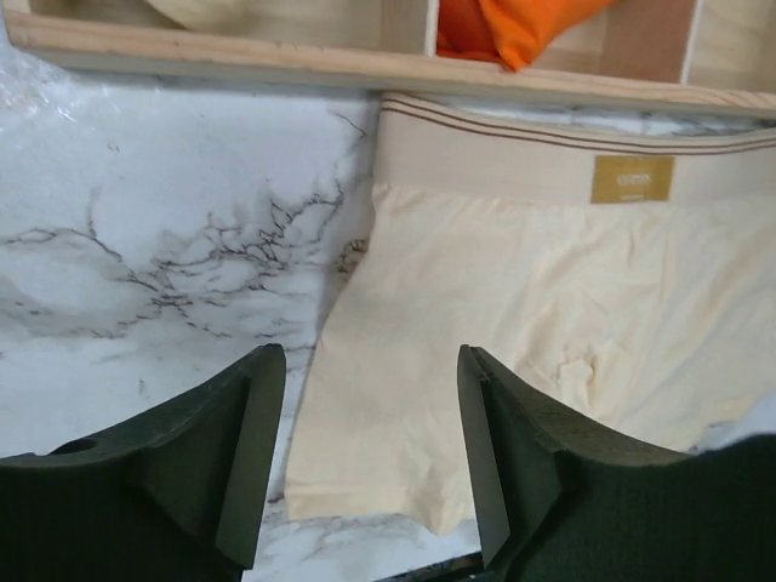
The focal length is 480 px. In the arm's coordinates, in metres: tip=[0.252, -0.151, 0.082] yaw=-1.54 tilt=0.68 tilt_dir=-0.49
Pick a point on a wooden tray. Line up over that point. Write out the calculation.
Wooden tray: at (688, 36)
Going straight down, the gripper lands at: (317, 295)
Gap right in the image ~ 0.136 m
Gap up in the image ~ 0.105 m
Image right, in the arm's axes = (cos(yaw), sin(yaw)) = (cos(-1.54), sin(-1.54)) = (0.031, -1.000)
Image up, in the arm's axes = (-sin(yaw), cos(yaw)) = (1.000, 0.031)
Move = gap right * image right + gap up * image up = 0.136 * (0.031, -1.000) + 0.105 * (1.000, 0.031) = (0.109, -0.133) m
New position = tip + move = (0.252, -0.151) + (0.109, -0.133) = (0.361, -0.284) m
Length of the move = sqrt(0.109**2 + (-0.133)**2) = 0.172 m
Lined up to begin with (within 0.02 m)? 0.172 >= 0.02, so no
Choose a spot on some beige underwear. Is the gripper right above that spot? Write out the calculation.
Beige underwear: at (626, 306)
Going straight down, the gripper lands at: (317, 295)
Gap right in the image ~ 0.186 m
Gap up in the image ~ -0.027 m
Image right, in the arm's axes = (cos(yaw), sin(yaw)) = (cos(-1.54), sin(-1.54)) = (0.031, -1.000)
Image up, in the arm's axes = (-sin(yaw), cos(yaw)) = (1.000, 0.031)
Move = gap right * image right + gap up * image up = 0.186 * (0.031, -1.000) + (-0.027) * (1.000, 0.031) = (-0.021, -0.187) m
New position = tip + move = (0.252, -0.151) + (-0.021, -0.187) = (0.231, -0.338) m
Length of the move = sqrt((-0.021)**2 + (-0.187)**2) = 0.188 m
Lined up (within 0.02 m)? 0.188 >= 0.02, so no
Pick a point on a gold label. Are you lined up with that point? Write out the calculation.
Gold label: at (626, 178)
Going straight down, the gripper lands at: (317, 295)
Gap right in the image ~ 0.167 m
Gap up in the image ~ 0.048 m
Image right, in the arm's axes = (cos(yaw), sin(yaw)) = (cos(-1.54), sin(-1.54)) = (0.031, -1.000)
Image up, in the arm's axes = (-sin(yaw), cos(yaw)) = (1.000, 0.031)
Move = gap right * image right + gap up * image up = 0.167 * (0.031, -1.000) + 0.048 * (1.000, 0.031) = (0.053, -0.166) m
New position = tip + move = (0.252, -0.151) + (0.053, -0.166) = (0.305, -0.317) m
Length of the move = sqrt(0.053**2 + (-0.166)**2) = 0.174 m
Lined up (within 0.02 m)? 0.174 >= 0.02, so no
